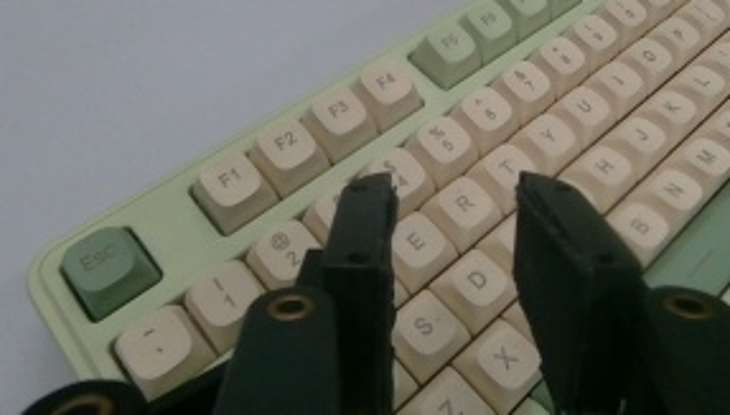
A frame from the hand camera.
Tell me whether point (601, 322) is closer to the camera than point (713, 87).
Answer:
Yes.
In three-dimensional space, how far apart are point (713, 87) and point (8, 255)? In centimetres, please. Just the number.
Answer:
24
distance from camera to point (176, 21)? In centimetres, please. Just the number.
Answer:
25
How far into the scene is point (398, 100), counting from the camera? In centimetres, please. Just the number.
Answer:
17
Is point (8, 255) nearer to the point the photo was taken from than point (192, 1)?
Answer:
Yes.
